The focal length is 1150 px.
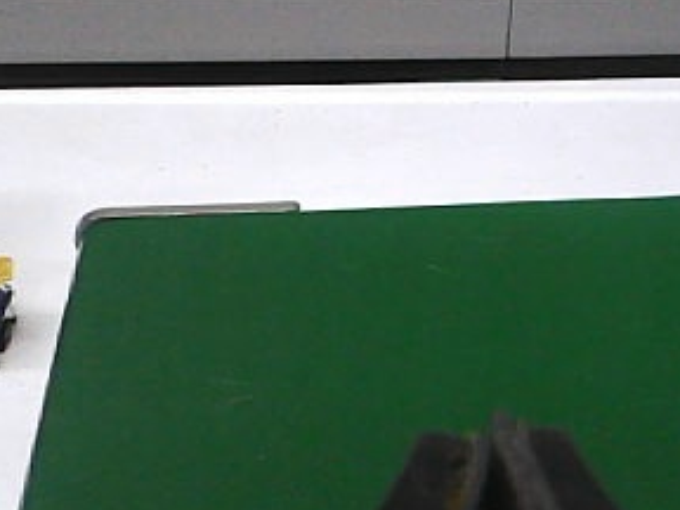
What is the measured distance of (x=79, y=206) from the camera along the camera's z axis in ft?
1.79

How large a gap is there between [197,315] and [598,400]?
13.6 centimetres

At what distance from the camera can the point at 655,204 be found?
424 mm

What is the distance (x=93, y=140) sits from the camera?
0.58 m

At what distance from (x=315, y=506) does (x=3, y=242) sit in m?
0.25

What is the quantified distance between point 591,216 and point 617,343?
0.06 metres

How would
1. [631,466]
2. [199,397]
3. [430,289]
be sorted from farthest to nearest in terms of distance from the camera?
[430,289] → [199,397] → [631,466]

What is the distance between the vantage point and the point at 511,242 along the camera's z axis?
41.4 cm

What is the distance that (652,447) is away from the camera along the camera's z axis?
0.34 metres

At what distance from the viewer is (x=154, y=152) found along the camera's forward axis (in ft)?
1.88

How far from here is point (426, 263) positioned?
408 mm

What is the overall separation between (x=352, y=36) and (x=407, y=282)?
0.758 feet

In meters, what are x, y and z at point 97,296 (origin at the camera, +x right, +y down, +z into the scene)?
(-0.081, 0.014, 0.405)

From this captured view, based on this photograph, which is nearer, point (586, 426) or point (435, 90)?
point (586, 426)

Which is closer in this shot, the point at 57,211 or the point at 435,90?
the point at 57,211

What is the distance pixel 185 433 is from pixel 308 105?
27.5cm

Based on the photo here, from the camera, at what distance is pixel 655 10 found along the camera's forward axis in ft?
1.90

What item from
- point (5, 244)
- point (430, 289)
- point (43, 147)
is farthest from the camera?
point (43, 147)

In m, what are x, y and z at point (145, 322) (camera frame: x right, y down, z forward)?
(-0.064, 0.022, 0.394)

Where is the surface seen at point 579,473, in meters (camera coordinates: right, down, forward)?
(0.021, 0.020, 0.102)

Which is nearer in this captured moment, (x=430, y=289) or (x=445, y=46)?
(x=430, y=289)

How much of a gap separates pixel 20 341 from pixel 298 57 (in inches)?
8.32

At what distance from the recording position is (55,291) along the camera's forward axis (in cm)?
50.7
